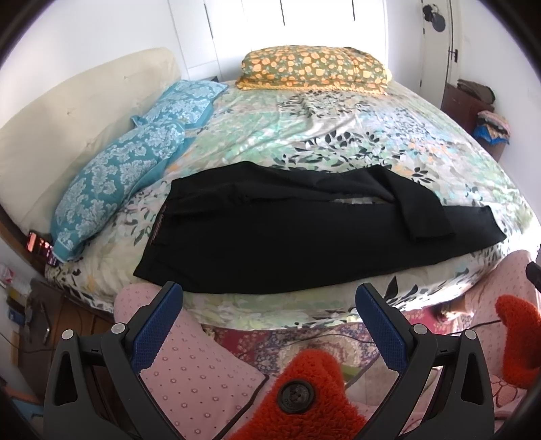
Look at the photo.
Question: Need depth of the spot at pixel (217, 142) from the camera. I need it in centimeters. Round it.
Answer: Approx. 76 cm

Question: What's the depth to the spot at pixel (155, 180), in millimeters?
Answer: Approx. 644 mm

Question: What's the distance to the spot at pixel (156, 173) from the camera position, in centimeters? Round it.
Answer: Approx. 64 cm

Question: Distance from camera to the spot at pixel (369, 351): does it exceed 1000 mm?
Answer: Nope

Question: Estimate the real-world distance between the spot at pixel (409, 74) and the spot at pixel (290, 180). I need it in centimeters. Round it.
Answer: Approx. 332 cm

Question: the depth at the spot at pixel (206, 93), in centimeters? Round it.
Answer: Approx. 106 cm

